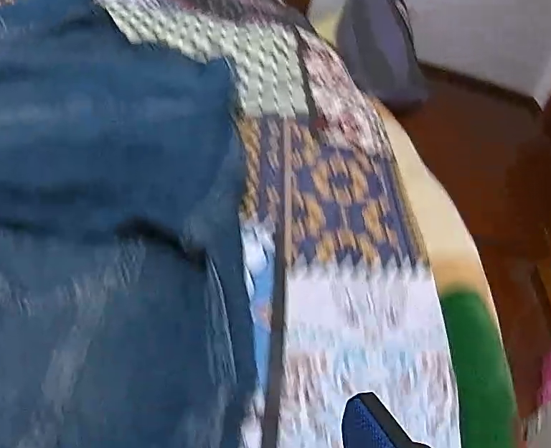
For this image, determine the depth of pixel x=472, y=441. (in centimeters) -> About 20.2cm from the camera.
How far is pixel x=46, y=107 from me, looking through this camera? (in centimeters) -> I'd estimate 30.3cm.
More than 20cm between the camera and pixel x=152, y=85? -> Yes.
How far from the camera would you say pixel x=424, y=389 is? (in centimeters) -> About 22.7cm from the camera.
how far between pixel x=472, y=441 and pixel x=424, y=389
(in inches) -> ~1.7in
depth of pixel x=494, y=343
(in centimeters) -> I'd say 24.6cm.
